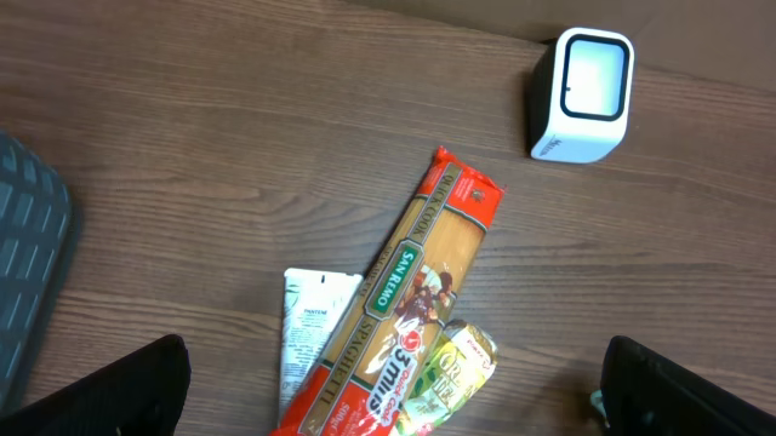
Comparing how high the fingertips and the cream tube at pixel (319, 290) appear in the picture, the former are lower.
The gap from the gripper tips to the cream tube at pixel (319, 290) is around 0.286 m.
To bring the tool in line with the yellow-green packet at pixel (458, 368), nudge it right.
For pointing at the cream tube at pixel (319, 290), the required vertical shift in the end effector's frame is down.
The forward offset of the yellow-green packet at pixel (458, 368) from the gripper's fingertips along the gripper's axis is 0.178 m.
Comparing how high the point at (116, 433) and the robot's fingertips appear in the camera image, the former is lower.
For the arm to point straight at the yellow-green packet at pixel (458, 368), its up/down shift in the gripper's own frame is 0.195 m down.
